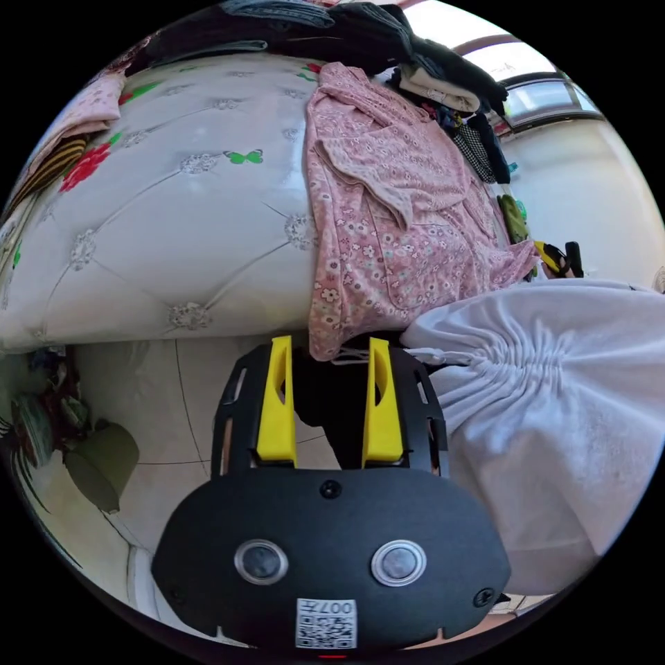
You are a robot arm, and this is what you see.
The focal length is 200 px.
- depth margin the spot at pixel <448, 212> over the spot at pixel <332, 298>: 4 inches
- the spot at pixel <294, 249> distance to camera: 6 inches
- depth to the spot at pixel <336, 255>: 6 inches
